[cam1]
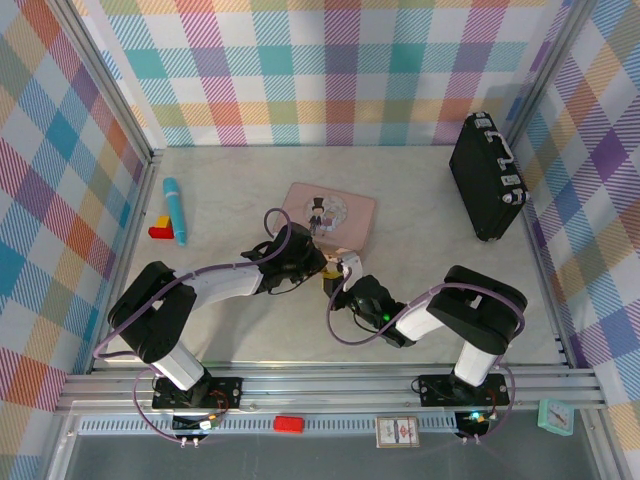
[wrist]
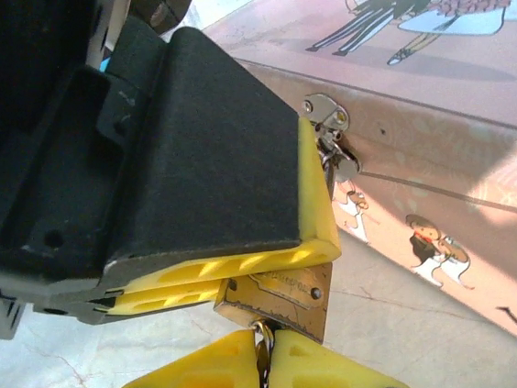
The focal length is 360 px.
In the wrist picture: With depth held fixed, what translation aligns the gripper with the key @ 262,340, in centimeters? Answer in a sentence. The lateral and vertical move bringing the gripper in line with the key @ 262,340 is 0.0 centimeters to the left and 0.9 centimeters up.
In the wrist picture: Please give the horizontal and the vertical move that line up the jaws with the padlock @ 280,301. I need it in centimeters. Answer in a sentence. To point right at the padlock @ 280,301, I need to shift 0.4 centimeters to the right and 1.3 centimeters up.
